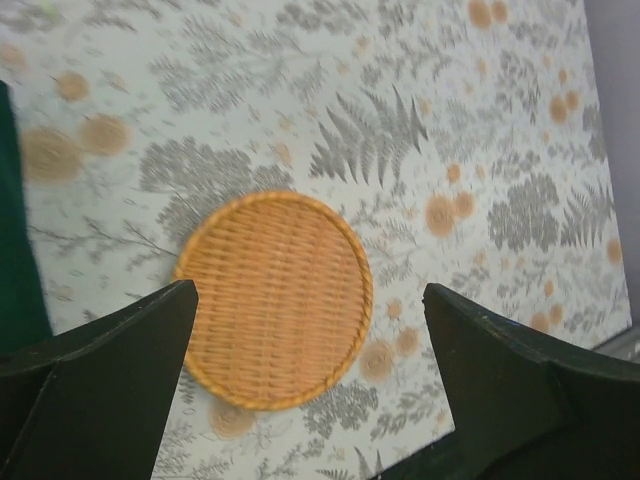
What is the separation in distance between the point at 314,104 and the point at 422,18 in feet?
0.608

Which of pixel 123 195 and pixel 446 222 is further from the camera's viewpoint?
pixel 446 222

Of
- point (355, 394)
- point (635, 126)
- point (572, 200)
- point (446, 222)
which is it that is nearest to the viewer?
point (355, 394)

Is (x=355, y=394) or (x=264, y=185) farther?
(x=355, y=394)

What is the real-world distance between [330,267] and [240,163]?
0.119 meters

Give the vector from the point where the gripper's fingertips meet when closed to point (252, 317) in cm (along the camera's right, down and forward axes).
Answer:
(-4.7, 4.2, 17.1)

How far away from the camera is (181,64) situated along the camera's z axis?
312 millimetres

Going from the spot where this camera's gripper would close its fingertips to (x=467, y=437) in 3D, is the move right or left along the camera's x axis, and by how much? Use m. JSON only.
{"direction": "right", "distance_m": 0.045}

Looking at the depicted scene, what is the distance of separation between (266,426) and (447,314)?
26.1 centimetres

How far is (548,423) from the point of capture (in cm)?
7.1

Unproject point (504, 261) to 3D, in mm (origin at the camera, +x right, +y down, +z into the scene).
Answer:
(237, 22, 481)

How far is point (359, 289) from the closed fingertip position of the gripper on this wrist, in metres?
0.215

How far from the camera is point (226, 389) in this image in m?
0.300

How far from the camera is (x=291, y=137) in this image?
0.355 m

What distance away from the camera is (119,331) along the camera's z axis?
93mm

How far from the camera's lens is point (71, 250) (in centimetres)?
27.3

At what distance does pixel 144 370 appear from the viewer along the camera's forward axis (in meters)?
0.106

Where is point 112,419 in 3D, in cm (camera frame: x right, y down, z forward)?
(-4.6, 4.0, 8.9)

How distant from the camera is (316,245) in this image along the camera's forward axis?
34.5 cm

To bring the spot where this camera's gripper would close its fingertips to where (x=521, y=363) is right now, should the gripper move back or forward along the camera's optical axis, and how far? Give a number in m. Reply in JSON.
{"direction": "back", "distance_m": 0.069}

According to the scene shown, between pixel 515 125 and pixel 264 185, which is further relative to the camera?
pixel 515 125

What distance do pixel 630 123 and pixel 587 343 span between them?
0.347 metres

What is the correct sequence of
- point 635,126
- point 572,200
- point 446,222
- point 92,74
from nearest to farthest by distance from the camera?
point 92,74, point 446,222, point 572,200, point 635,126

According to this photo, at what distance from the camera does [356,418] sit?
1.229ft

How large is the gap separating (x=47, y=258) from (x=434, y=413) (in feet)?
1.279

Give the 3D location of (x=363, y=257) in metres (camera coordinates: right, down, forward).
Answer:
(0.047, 0.013, 0.358)

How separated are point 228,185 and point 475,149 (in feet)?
1.001
